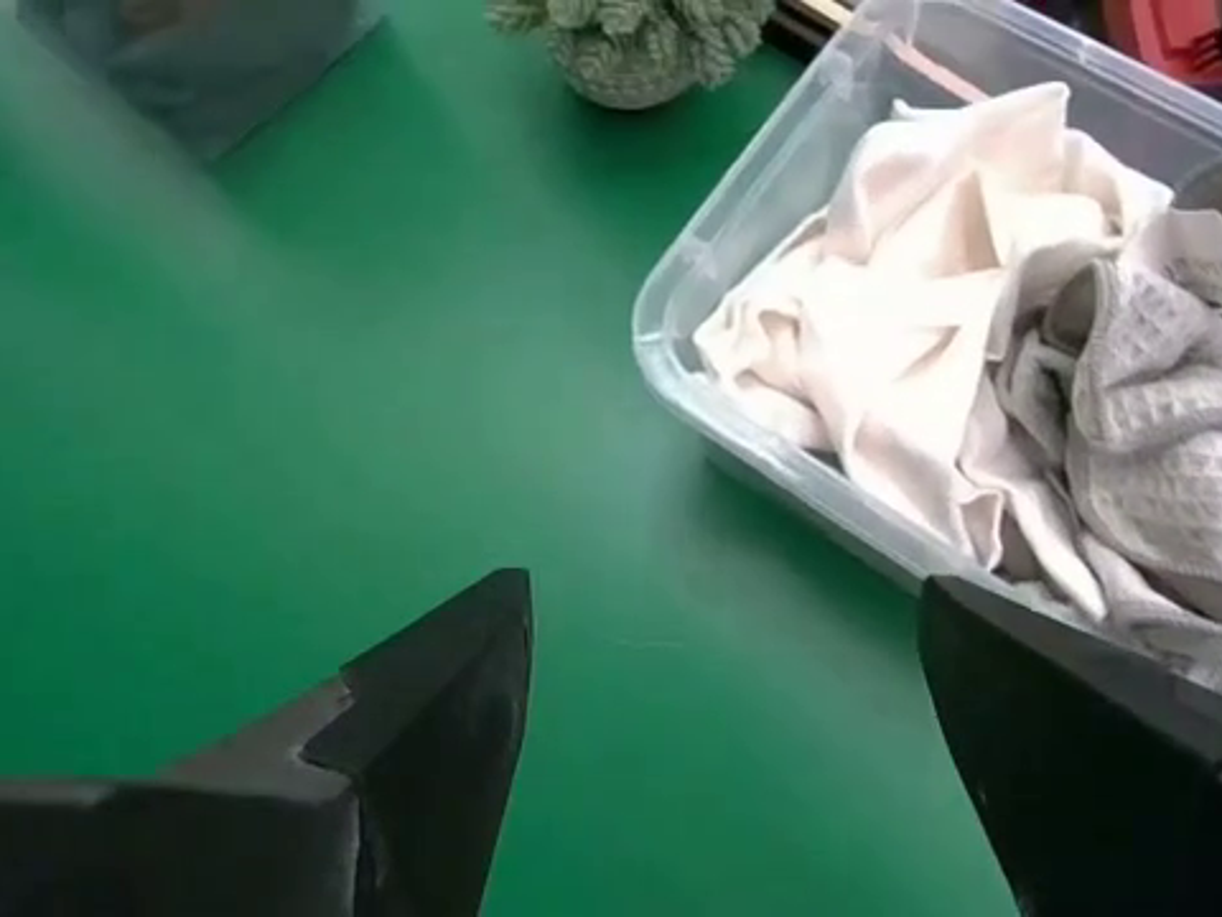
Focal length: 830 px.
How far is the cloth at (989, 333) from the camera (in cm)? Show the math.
Actual size: about 14.3 cm
Endpoints: (880, 497), (1109, 156)
Size in the image = sqrt((1109 - 880)^2 + (497 - 156)^2) = 411 px
Depth = focal length * actual size / size in the image = 830 * 14.3 / 411 = 28.9 cm
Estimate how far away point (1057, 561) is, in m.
0.267
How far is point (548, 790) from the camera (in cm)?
37.2
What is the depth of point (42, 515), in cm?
42.0
